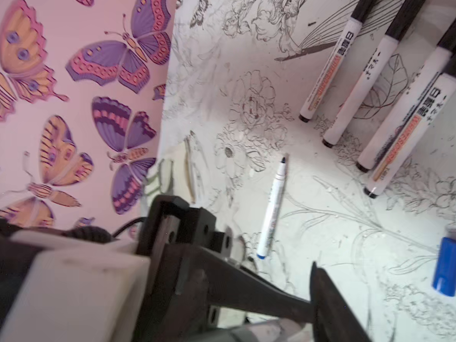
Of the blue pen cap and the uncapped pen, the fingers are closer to the blue pen cap.
